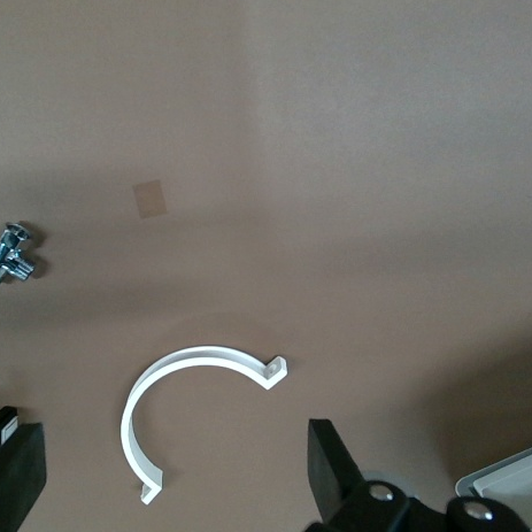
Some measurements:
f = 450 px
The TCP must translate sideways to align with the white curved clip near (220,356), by 2.2 centimeters to the right.
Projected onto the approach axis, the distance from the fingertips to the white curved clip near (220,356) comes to 24.8 centimeters.
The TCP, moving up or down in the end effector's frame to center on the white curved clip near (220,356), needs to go 4.9 centimeters down.
